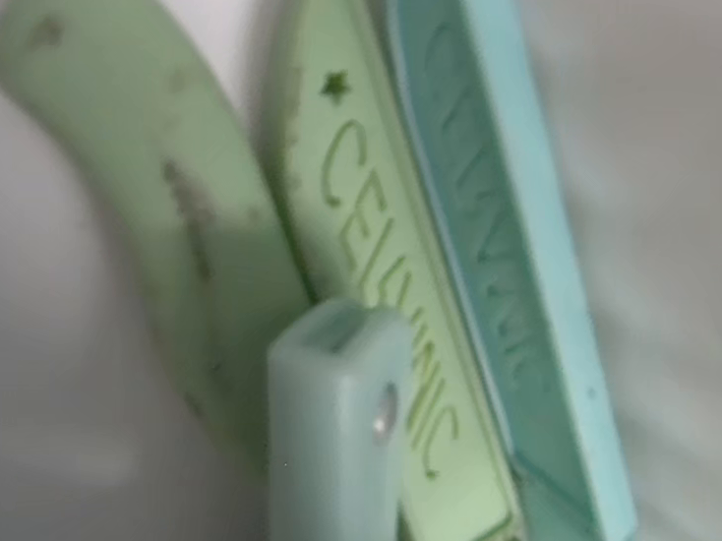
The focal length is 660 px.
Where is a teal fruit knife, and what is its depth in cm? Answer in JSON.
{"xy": [466, 89], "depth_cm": 7.5}
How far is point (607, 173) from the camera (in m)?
0.07
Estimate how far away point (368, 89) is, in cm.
7.6
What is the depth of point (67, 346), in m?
0.08
